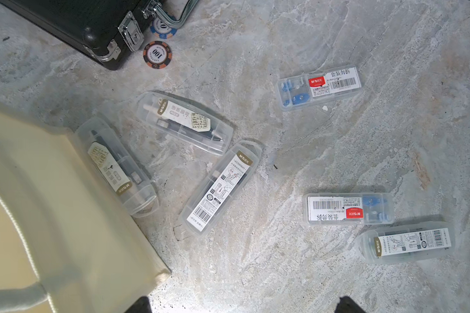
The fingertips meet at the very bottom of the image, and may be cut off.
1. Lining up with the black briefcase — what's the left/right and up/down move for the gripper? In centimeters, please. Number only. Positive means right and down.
(-16.5, -13.4)
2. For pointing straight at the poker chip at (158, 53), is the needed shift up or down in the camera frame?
up
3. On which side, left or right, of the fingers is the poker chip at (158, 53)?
left
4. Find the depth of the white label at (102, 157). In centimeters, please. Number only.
28.1
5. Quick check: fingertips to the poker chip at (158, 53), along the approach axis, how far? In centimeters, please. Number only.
30.7
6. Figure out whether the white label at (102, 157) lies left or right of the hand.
left
